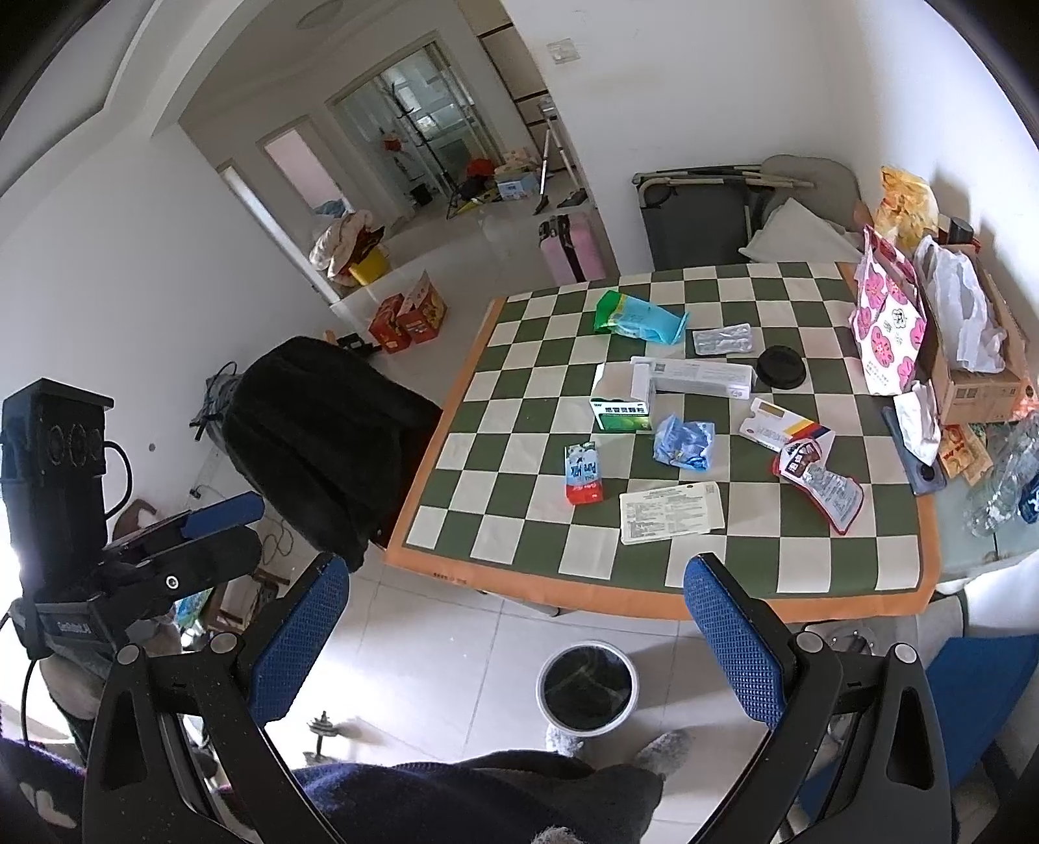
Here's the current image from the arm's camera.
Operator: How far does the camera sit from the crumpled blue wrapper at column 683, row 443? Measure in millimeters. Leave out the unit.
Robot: 539
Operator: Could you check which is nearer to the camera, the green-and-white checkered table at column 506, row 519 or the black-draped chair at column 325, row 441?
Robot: green-and-white checkered table
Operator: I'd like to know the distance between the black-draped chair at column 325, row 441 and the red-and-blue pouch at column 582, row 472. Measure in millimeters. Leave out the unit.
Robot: 818
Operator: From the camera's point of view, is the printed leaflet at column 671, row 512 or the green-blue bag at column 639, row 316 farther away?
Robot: green-blue bag
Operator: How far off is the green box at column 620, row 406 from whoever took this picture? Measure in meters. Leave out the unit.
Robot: 0.566
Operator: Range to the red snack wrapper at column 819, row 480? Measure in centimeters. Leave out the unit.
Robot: 39.9
